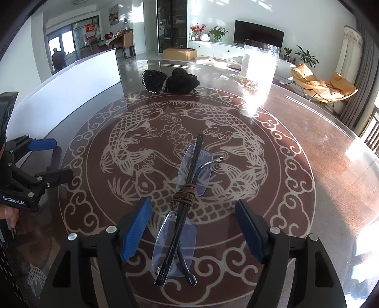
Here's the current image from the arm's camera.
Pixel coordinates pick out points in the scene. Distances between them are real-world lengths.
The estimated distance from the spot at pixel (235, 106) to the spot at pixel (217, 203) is 158 millimeters.
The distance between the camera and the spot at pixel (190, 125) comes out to 174 millimeters.
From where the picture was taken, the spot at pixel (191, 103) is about 210 millimeters away.
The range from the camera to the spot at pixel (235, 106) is 205 millimeters.
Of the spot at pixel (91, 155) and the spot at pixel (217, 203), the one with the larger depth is the spot at pixel (91, 155).
